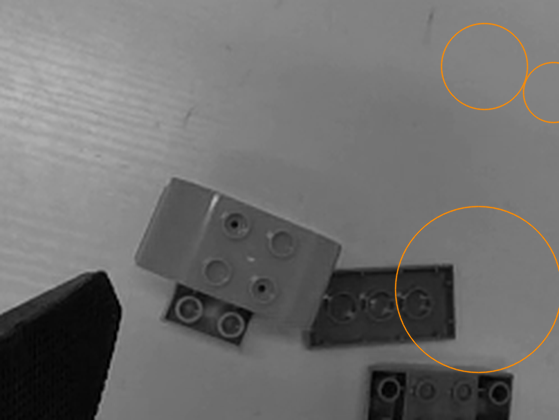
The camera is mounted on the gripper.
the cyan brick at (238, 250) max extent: 6.2 cm.
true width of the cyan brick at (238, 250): 3.1 cm.
